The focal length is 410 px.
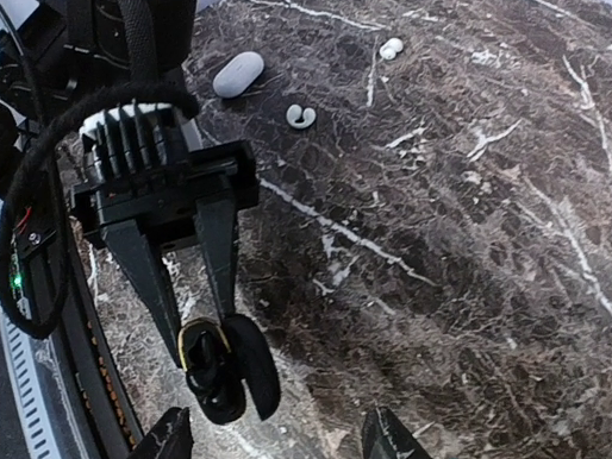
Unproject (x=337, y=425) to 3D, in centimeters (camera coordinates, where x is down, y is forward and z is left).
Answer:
(12.9, 24.8, -2.2)

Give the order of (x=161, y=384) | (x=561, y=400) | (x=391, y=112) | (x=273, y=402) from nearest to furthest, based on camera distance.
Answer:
(x=273, y=402), (x=561, y=400), (x=161, y=384), (x=391, y=112)

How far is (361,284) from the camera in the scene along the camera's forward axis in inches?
11.56

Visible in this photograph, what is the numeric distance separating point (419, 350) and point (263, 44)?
0.395 m

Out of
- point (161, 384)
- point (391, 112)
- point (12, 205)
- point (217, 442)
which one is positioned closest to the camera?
point (12, 205)

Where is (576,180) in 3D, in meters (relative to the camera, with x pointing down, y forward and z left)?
(-0.039, 0.289, -0.227)

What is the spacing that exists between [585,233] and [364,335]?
0.620 ft

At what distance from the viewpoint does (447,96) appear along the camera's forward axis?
1.183 feet

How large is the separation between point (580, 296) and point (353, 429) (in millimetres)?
185

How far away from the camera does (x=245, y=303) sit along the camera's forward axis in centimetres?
30.7

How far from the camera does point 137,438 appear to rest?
26.8cm

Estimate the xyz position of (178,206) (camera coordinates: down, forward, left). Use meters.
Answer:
(-0.011, 0.194, 0.063)

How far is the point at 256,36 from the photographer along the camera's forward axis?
1.582 ft

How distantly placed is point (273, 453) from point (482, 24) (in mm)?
475

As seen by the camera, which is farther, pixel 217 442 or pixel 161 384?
pixel 161 384

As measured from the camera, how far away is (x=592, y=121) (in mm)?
310

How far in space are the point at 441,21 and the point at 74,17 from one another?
1.294 feet

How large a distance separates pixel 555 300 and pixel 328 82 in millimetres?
298

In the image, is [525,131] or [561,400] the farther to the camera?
[525,131]

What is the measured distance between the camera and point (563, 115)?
0.321 metres

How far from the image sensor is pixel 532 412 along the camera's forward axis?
221mm

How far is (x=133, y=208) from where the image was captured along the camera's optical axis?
18.6cm

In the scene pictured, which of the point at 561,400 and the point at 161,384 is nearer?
the point at 561,400
